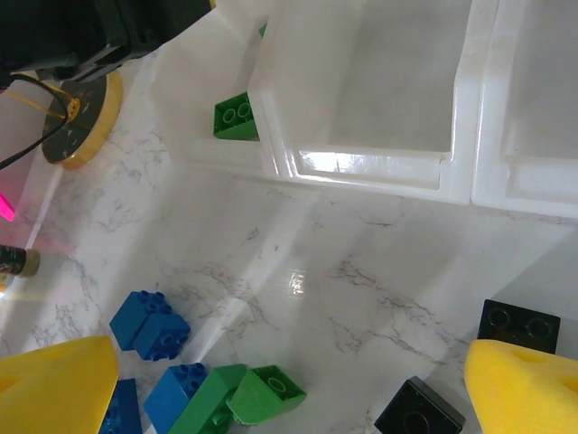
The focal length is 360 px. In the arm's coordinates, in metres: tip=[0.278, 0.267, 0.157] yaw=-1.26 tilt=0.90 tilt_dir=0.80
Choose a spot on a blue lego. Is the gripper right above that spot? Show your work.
Blue lego: at (179, 383)
Spot straight below the gripper: (417, 349)
Gap right in the picture ≈ -0.160 m
Gap up in the picture ≈ -0.024 m
Picture right, in the arm's axes = (cos(yaw), sin(yaw)) = (cos(-1.26), sin(-1.26)) = (0.306, -0.952)
Picture up, in the arm's axes = (-sin(yaw), cos(yaw)) = (0.952, 0.306)
Move = gap right · picture right + gap up · picture up = -0.160 · (0.306, -0.952) + (-0.024) · (0.952, 0.306) = (-0.072, 0.145) m
Target = tip + move = (0.278, 0.267) + (-0.072, 0.145) = (0.206, 0.412) m
Distance to move = √((-0.072)² + 0.145²) = 0.162 m
Lined up (within 0.02 m)? 0.162 ≥ 0.02, so no
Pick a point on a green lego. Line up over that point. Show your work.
Green lego: at (267, 393)
Spot straight below the gripper: (417, 349)
Gap right in the picture ≈ -0.084 m
Gap up in the picture ≈ -0.026 m
Picture right, in the arm's axes = (cos(yaw), sin(yaw)) = (cos(-1.26), sin(-1.26)) = (0.306, -0.952)
Picture up, in the arm's axes = (-sin(yaw), cos(yaw)) = (0.952, 0.306)
Move = gap right · picture right + gap up · picture up = -0.084 · (0.306, -0.952) + (-0.026) · (0.952, 0.306) = (-0.050, 0.072) m
Target = tip + move = (0.278, 0.267) + (-0.050, 0.072) = (0.228, 0.339) m
Distance to move = √((-0.050)² + 0.072²) = 0.088 m
Lined up before moving (within 0.02 m)? 0.088 ≥ 0.02, so no
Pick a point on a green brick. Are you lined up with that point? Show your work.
Green brick: at (233, 113)
Spot straight below the gripper: (417, 349)
Gap right in the picture ≈ -0.128 m
Gap up in the picture ≈ 0.193 m
Picture right, in the arm's axes = (cos(yaw), sin(yaw)) = (cos(-1.26), sin(-1.26)) = (0.306, -0.952)
Picture up, in the arm's axes = (-sin(yaw), cos(yaw)) = (0.952, 0.306)
Move = gap right · picture right + gap up · picture up = -0.128 · (0.306, -0.952) + 0.193 · (0.952, 0.306) = (0.145, 0.181) m
Target = tip + move = (0.278, 0.267) + (0.145, 0.181) = (0.423, 0.448) m
Distance to move = √(0.145² + 0.181²) = 0.232 m
Lined up (within 0.02 m)? 0.232 ≥ 0.02, so no
